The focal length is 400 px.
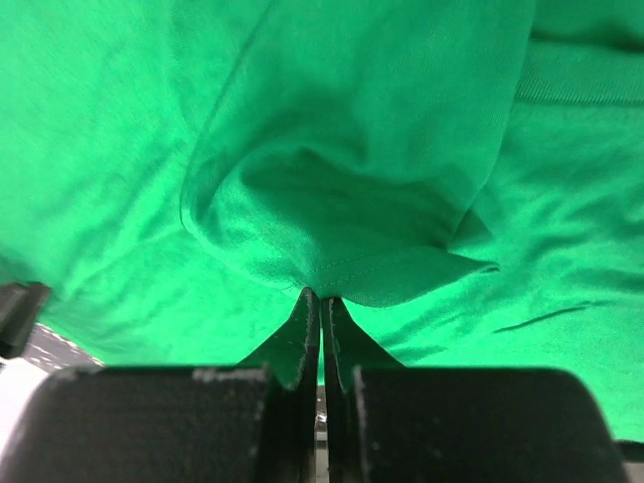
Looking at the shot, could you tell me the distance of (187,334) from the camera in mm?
350

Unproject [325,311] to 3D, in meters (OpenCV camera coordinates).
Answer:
(0.000, 0.020, 0.119)

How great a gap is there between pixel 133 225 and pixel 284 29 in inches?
6.63

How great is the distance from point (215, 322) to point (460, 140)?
0.244m

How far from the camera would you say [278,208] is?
0.148m

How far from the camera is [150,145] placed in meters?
0.193

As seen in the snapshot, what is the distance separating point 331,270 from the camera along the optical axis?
138 mm

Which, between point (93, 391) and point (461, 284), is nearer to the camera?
point (93, 391)

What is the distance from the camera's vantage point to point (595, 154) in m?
0.131

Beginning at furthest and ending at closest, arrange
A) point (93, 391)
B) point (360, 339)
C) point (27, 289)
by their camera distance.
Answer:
point (27, 289) → point (360, 339) → point (93, 391)

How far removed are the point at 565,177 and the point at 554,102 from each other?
2.9 centimetres

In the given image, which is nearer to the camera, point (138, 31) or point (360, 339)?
point (360, 339)

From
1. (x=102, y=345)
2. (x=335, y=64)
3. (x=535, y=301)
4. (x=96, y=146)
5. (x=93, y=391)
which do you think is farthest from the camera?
(x=102, y=345)

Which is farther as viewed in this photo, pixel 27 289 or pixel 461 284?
pixel 27 289

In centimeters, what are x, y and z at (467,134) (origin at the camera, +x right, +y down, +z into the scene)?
(4.9, -3.9, 13.6)

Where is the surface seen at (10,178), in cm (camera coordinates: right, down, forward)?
(-21.3, -4.5, 26.3)

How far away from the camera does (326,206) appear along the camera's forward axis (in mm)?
152

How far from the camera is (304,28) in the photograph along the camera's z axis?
0.129m

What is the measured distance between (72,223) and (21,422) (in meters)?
0.286

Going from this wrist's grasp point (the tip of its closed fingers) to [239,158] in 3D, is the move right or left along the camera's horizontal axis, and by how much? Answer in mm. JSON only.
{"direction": "left", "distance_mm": 34}

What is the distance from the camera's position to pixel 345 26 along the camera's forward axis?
124 mm

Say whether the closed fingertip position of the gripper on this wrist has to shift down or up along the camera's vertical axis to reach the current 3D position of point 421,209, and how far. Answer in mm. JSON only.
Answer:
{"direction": "up", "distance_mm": 33}

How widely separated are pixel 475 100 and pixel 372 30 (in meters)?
0.040

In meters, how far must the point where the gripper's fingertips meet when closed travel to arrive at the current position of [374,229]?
0.033

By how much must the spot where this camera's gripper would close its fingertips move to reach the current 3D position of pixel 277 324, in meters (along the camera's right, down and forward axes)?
(-0.034, 0.038, 0.137)

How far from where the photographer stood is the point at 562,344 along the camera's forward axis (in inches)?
8.02

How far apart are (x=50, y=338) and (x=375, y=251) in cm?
53.0
